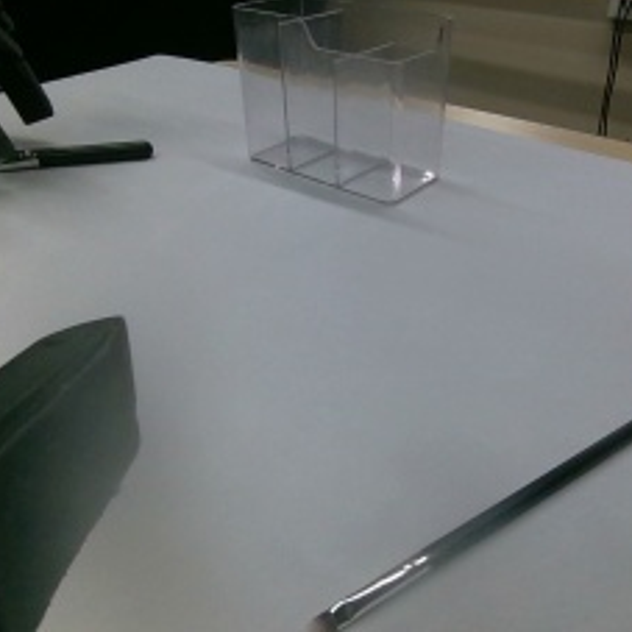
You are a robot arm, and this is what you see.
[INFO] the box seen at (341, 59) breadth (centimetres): 13.3
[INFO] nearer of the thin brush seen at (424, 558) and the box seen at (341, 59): thin brush
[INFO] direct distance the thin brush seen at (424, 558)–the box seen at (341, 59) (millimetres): 266
